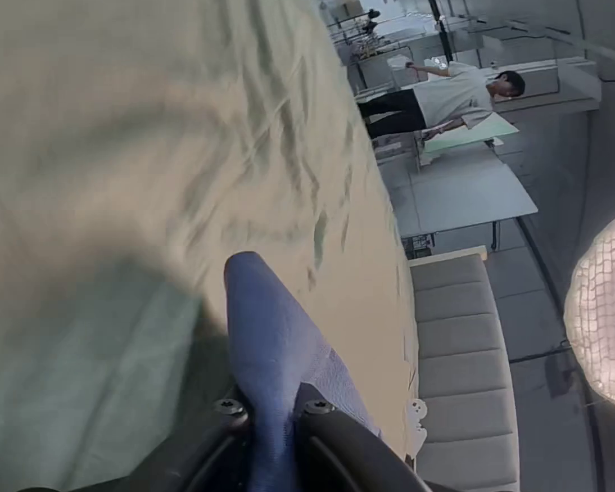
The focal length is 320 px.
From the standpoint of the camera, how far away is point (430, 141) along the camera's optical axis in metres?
3.91

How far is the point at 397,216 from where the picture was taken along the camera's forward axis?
134.27 inches

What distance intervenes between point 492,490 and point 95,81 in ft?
3.94

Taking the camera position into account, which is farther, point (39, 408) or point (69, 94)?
point (69, 94)

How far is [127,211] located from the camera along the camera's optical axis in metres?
0.14

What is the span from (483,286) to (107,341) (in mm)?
1373

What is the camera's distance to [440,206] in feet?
10.73

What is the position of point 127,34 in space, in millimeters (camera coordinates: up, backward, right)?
(130, -145, -105)

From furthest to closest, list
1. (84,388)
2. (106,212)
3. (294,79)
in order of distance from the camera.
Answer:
1. (294,79)
2. (106,212)
3. (84,388)

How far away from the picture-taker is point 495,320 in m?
1.09

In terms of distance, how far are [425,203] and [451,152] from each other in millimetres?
1316

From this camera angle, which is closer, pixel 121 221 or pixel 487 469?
pixel 121 221

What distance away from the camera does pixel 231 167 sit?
0.776 feet

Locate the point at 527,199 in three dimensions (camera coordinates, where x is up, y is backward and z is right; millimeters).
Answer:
(462, -2780, 2245)

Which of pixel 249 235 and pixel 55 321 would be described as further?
pixel 249 235

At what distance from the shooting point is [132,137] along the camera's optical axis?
0.15 meters

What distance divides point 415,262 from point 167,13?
1.43 meters

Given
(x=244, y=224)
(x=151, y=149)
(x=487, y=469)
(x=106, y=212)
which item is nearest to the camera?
(x=106, y=212)

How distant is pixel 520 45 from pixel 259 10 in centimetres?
790.7

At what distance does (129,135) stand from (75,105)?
0.115ft

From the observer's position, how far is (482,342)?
1046 mm

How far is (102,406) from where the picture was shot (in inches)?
4.23

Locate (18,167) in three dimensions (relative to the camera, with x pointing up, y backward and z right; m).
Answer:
(0.032, -0.088, -0.111)
